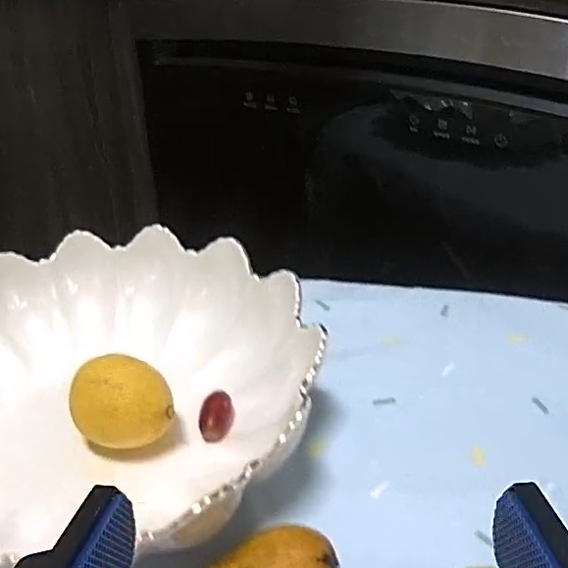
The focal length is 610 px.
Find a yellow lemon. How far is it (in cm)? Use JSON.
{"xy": [121, 401], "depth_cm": 32.6}
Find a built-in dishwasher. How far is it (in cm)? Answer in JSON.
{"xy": [403, 146], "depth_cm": 54.0}
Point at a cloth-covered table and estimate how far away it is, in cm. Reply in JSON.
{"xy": [501, 401], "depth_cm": 37.7}
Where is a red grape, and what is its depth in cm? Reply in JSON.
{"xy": [214, 416], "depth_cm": 34.7}
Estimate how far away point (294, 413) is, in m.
0.282
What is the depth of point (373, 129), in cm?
54.7
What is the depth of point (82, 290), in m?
0.421
